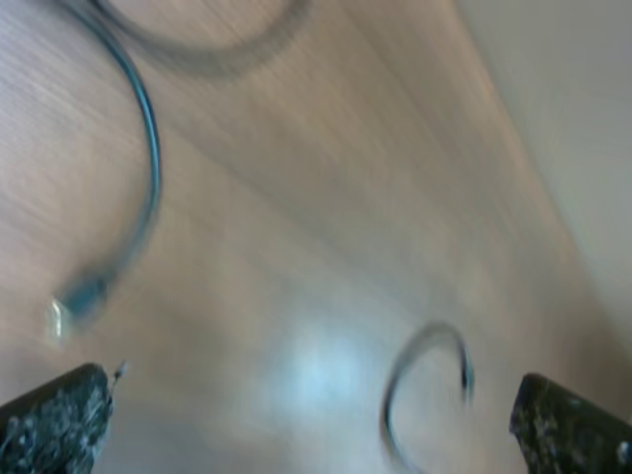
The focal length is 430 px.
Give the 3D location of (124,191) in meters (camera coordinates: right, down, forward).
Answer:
(-0.098, -0.023, 0.219)

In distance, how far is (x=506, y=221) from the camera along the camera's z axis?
46.0 centimetres

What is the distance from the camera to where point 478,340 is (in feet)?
1.51

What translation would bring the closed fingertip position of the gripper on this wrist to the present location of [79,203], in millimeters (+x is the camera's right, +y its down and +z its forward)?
(-115, -50, 112)

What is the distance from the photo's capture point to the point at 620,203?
46.9 cm

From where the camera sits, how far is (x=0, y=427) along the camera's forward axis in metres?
0.06

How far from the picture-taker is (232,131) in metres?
0.25

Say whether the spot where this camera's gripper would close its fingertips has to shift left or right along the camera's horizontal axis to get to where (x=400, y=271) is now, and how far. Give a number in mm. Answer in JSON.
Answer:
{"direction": "right", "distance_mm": 73}

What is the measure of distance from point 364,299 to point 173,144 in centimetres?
18.8

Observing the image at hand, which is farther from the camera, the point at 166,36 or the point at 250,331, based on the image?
the point at 250,331

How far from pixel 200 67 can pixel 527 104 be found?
0.33 m

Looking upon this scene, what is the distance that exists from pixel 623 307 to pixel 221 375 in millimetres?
671

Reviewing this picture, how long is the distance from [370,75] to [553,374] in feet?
1.72

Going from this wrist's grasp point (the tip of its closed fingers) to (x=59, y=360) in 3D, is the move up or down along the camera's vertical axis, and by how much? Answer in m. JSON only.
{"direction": "down", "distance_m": 0.027}

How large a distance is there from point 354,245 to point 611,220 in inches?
14.46

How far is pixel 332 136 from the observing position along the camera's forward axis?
0.978ft

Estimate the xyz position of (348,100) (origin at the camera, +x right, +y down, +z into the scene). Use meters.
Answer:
(0.023, -0.096, 0.302)

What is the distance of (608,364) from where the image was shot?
0.76 metres

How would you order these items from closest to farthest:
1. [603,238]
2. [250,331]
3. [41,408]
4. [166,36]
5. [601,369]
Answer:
[41,408] < [166,36] < [250,331] < [603,238] < [601,369]

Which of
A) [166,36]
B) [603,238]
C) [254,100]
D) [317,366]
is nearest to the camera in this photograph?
[166,36]

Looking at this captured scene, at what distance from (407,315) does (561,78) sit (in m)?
0.25

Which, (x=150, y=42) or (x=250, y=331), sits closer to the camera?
(x=150, y=42)

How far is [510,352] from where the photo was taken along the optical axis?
510 mm

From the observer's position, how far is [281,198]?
27.9 cm

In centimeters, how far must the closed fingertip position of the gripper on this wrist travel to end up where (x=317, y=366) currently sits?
23.2

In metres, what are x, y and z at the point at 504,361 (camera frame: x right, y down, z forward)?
(0.225, 0.148, 0.506)
